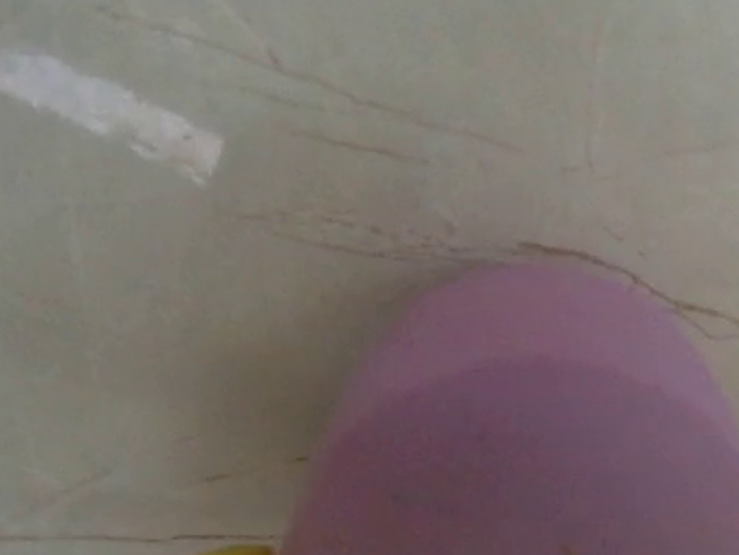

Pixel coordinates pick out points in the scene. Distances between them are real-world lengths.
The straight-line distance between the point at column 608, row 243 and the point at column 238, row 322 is 40 millimetres.
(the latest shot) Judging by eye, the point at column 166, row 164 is 89 millimetres from the camera.
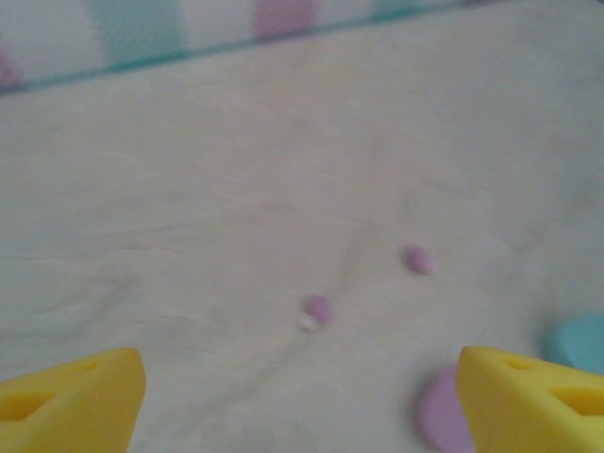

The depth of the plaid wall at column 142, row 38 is 406 millimetres.
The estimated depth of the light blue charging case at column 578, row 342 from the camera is 273 millimetres.
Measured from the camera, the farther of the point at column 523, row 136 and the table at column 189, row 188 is the point at column 523, row 136.
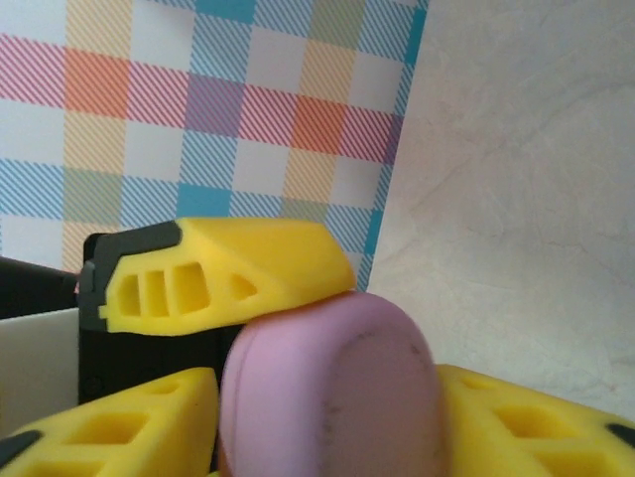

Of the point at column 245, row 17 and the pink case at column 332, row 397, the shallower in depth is the pink case at column 332, row 397.
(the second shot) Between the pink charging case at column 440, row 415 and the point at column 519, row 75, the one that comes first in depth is the pink charging case at column 440, row 415.
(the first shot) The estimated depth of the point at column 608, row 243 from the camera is 85 millimetres.
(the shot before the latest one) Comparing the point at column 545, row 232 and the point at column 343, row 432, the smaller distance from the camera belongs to the point at column 343, row 432.
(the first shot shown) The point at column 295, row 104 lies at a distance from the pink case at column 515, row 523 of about 44 millimetres.
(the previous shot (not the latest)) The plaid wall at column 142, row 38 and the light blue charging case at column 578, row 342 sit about 500 millimetres from each other.
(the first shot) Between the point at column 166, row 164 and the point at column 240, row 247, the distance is 11 millimetres.
